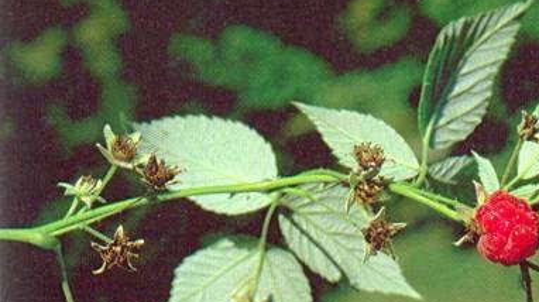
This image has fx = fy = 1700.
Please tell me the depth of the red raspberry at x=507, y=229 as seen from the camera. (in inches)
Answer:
Measured from the camera, the red raspberry at x=507, y=229 is 15.0 in away.
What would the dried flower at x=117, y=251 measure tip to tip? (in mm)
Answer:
A ruler laid along the dried flower at x=117, y=251 would read about 14 mm.
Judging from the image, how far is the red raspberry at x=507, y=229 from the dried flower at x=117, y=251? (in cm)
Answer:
Measured in 3D, the distance from the red raspberry at x=507, y=229 to the dried flower at x=117, y=251 is 9.2 cm.
